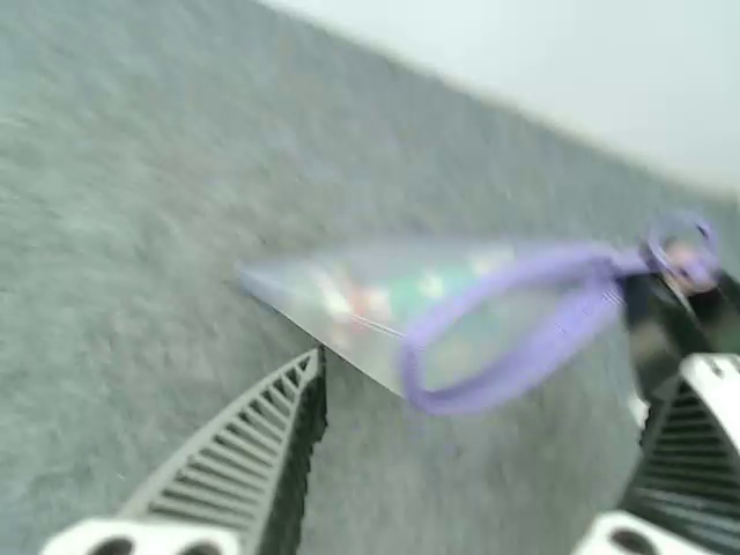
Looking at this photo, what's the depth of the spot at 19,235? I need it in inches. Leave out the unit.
12.3
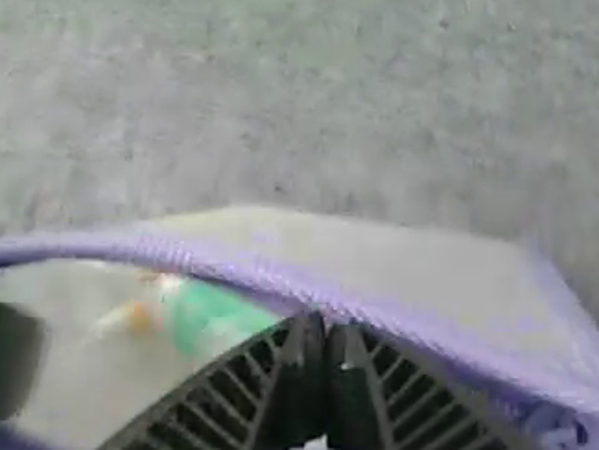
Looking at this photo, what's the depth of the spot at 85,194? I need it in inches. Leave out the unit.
14.5
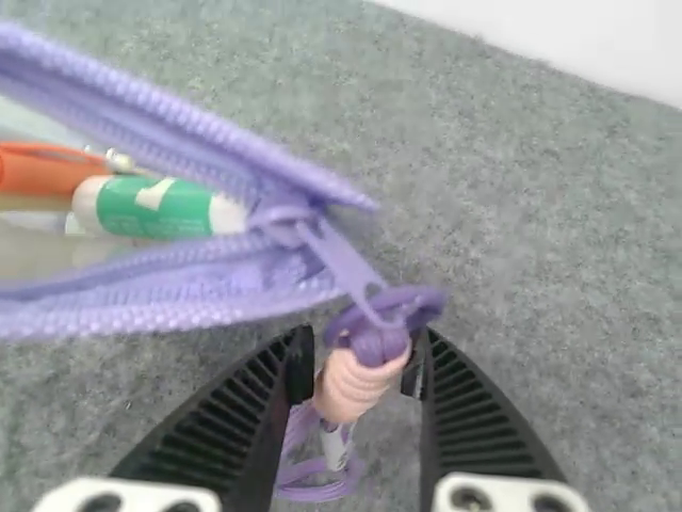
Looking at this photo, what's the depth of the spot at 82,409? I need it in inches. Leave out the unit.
8.2
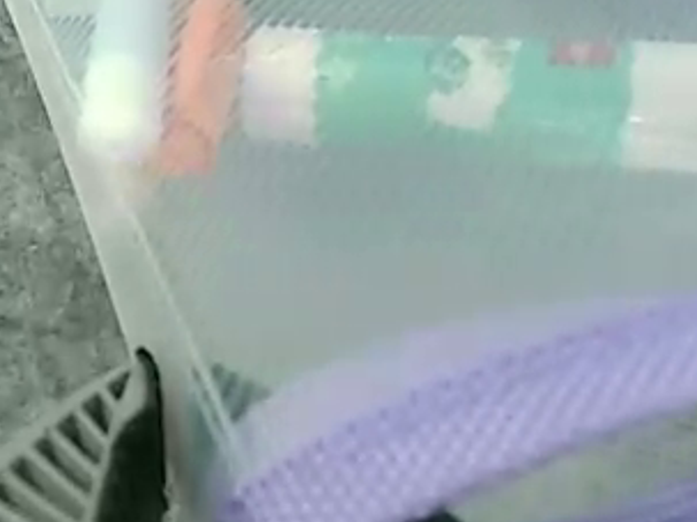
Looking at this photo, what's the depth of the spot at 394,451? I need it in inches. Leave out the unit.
3.9
